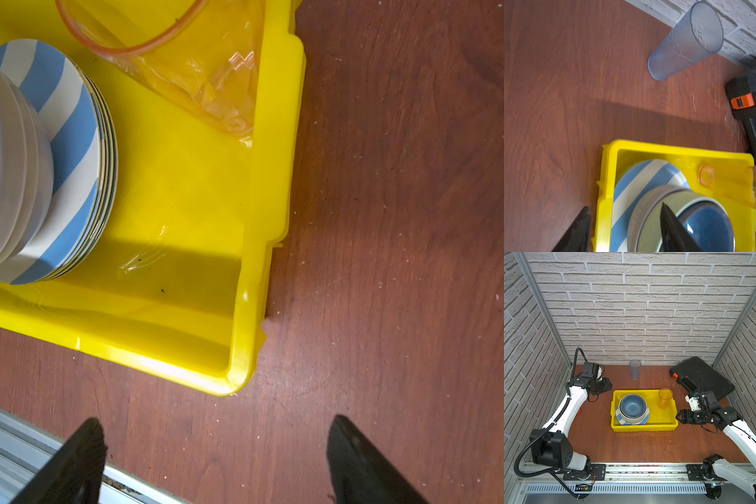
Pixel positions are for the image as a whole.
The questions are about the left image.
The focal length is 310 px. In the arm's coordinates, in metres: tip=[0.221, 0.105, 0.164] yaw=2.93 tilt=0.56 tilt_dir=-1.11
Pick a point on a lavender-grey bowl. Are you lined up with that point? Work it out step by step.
Lavender-grey bowl: pixel (15, 179)
Going straight down, the gripper lands at: (262, 356)
Offset right in the picture ≈ -0.165 m
Offset up in the picture ≈ 0.096 m
Picture right, in the arm's axes = (cos(yaw), sin(yaw)) = (cos(2.93), sin(2.93)) = (-0.978, 0.210)
Picture up, in the arm's axes = (-sin(yaw), cos(yaw)) = (-0.210, -0.978)
Move = offset right × picture right + offset up × picture up = -0.165 × (-0.978, 0.210) + 0.096 × (-0.210, -0.978) = (0.141, -0.129) m
New position = tip + move = (0.221, 0.105) + (0.141, -0.129) = (0.362, -0.024) m
Length of the move = √(0.141² + (-0.129)²) = 0.191 m
Lined up (within 0.02 m)? 0.191 ≥ 0.02, so no
